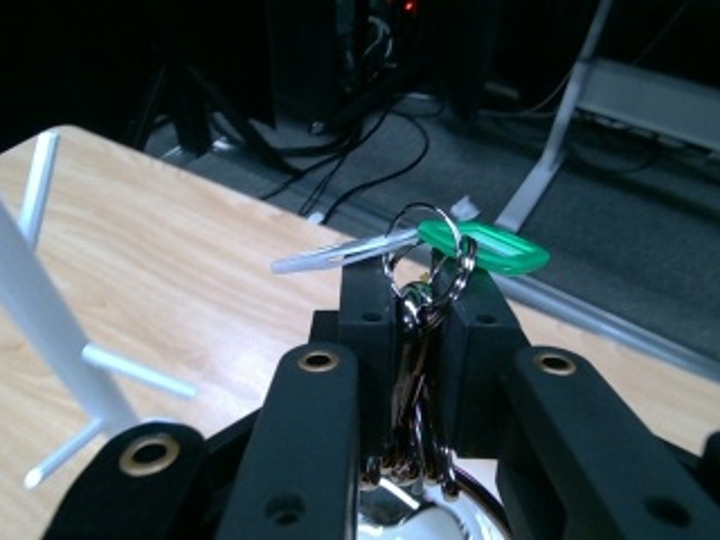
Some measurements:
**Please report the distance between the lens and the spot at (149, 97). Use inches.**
About 59.0 inches from the camera.

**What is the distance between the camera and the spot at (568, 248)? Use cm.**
Close to 135.2 centimeters.

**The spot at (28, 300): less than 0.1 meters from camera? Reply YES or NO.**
NO

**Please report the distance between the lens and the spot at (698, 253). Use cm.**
The camera is 134.5 centimeters from the spot at (698, 253).

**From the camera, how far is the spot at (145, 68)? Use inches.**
Estimated at 57.7 inches.

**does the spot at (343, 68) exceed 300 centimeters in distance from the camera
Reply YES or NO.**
NO

